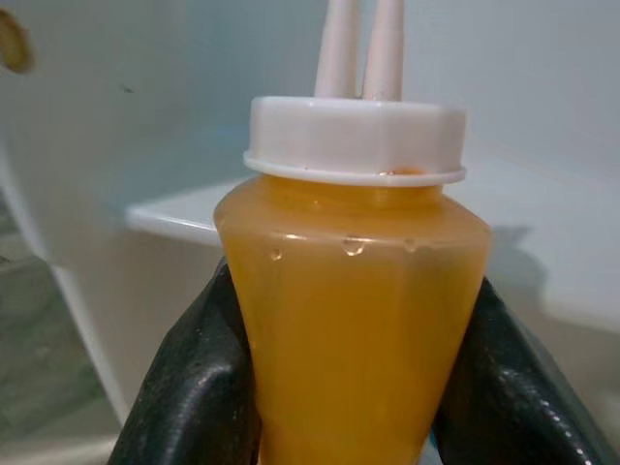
Next: the orange squeeze bottle seen at [354, 320] or point [17, 155], which is closer to the camera? Reply in plain English.
The orange squeeze bottle seen at [354, 320] is closest.
Of point [449, 418] and point [149, 200], which is a longer way from the camera? Reply in plain English.
My answer is point [149, 200].
Could you work out the distance between the orange squeeze bottle seen at [354, 320] and point [449, 418] (m)? Reply in plain English.
approx 0.026m
Range to the white cap seen at [354, 140] (m)? Reply in plain English.
Depth: 0.058m.
Checking: how far is point [444, 131] from my camera right now (m)? Reply in plain English.
Somewhere near 0.062m.
Tell me the distance from the viewpoint to point [389, 125]. I need it in m. Reply in plain English.
Depth: 0.058m.
